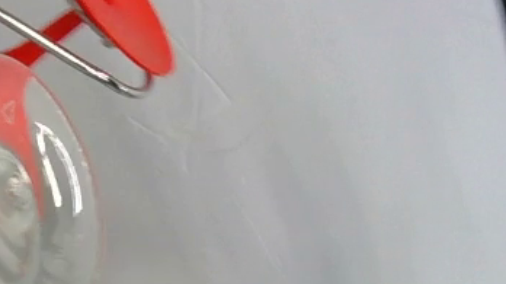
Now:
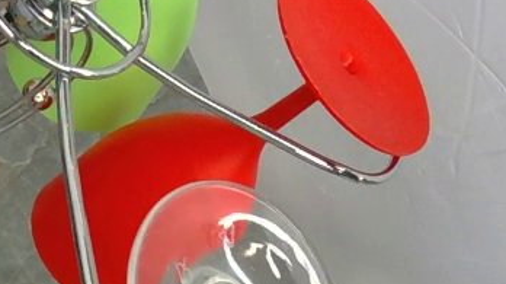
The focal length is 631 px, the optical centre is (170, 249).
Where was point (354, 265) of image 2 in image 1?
[102, 266]
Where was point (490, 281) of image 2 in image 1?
[222, 269]
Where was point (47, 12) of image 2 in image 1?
out of view
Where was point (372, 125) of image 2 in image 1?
[130, 44]
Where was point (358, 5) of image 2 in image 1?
out of view
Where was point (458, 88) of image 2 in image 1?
[186, 94]
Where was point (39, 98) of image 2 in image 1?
out of view
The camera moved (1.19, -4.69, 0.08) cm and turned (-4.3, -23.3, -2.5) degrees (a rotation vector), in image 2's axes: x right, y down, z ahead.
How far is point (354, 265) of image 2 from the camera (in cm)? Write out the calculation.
Match in image 1: (102, 266)
Lens distortion: small
With the camera's turn undone = (102, 266) rotated by (4.3, 23.3, 2.5) degrees = (365, 220)
Shift in y = 220 - 265 = -45 px
Pixels from centre = 220 - 249 = -29 px
Depth = (focal length · move down - pixels from centre · move ahead) / shift = (631 · (-4.69) - (-29) · 0.08) / (-45) = (-2959.39 - (-2.32)) / (-45) = -2957.07 / (-45) = 65.7 cm
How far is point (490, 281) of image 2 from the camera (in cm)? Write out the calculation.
Match in image 1: (222, 269)
Lens distortion: small
With the camera's turn undone = (222, 269) rotated by (4.3, 23.3, 2.5) degrees = (506, 229)
Shift in y = 229 - 281 = -52 px
Pixels from centre = 229 - 249 = -20 px
Depth = (focal length · move down - pixels from centre · move ahead) / shift = (631 · (-4.69) - (-20) · 0.08) / (-52) = (-2959.39 - (-1.6)) / (-52) = -2957.79 / (-52) = 56.9 cm
